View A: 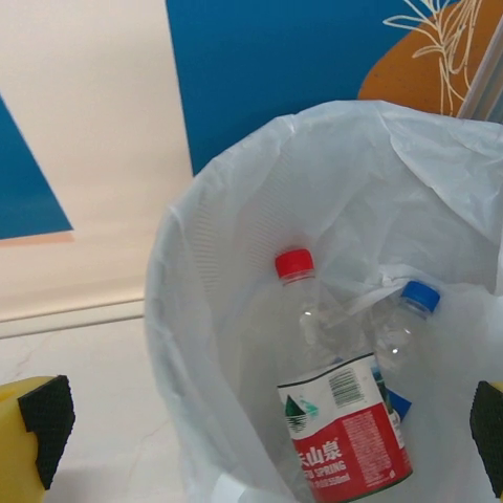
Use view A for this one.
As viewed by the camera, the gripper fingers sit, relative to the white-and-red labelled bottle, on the left.
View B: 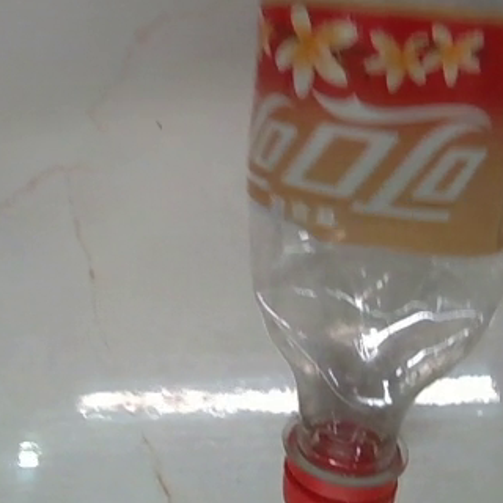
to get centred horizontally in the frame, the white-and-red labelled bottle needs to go left.
